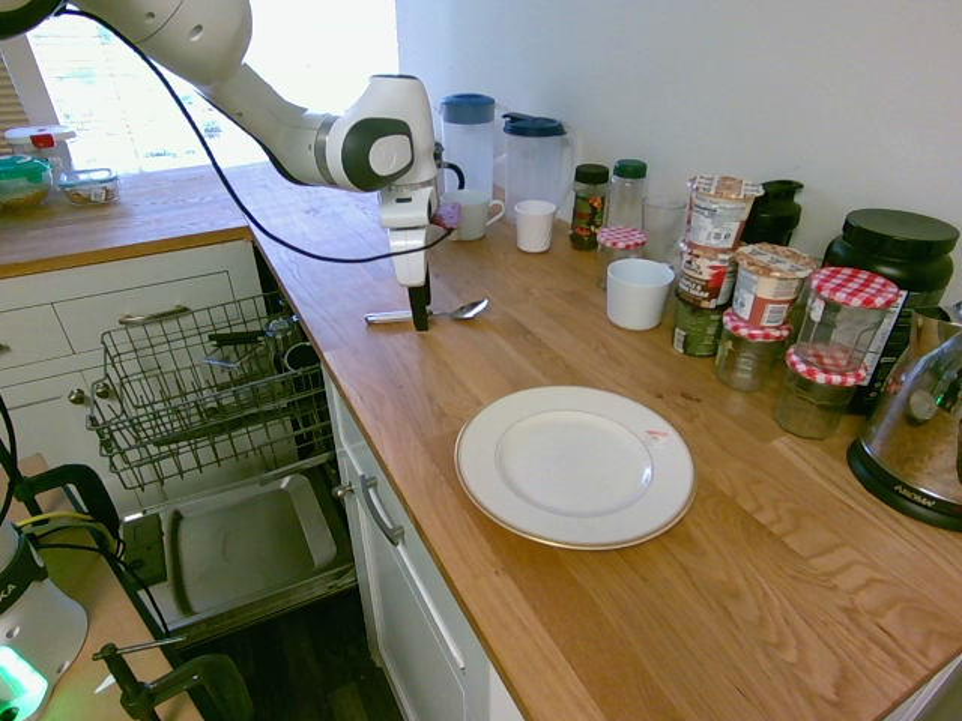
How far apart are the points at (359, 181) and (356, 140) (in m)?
0.046
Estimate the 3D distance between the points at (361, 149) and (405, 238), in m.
0.129
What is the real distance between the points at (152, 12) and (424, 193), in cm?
36.8
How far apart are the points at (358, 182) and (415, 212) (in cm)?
8.9
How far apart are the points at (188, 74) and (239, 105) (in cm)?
12.3
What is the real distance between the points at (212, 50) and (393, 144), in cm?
22.8
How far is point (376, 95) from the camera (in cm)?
69.6
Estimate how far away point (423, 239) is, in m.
0.757
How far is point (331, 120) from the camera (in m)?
0.679
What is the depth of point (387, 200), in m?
0.769
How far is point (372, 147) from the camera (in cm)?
67.1
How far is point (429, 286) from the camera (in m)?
0.936
